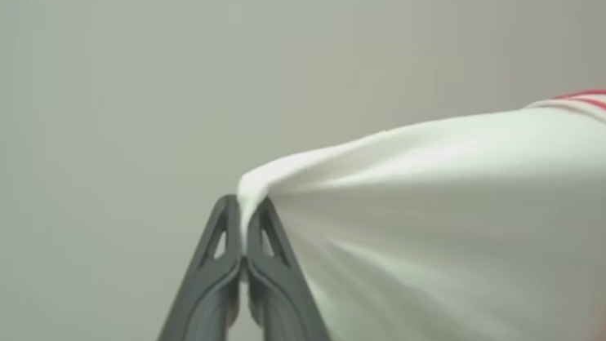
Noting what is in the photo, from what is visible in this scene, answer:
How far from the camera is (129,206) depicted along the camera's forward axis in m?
0.285

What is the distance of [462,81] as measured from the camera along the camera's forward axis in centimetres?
31.7

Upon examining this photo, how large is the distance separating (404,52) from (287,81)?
8.4 centimetres

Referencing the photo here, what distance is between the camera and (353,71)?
11.67 inches

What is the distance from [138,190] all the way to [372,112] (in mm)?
183

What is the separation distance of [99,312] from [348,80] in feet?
0.857

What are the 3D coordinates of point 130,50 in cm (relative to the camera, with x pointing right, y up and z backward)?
(-12.2, 8.6, -27.0)

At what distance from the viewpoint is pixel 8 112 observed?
26.1 cm

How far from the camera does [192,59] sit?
0.912 ft

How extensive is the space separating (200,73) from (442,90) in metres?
0.176

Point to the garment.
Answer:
(466, 251)

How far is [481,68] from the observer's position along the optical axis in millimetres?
319

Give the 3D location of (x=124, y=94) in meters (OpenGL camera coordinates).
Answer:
(-0.128, 0.056, -0.274)

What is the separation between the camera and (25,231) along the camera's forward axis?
0.274m

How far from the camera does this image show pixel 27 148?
267 mm
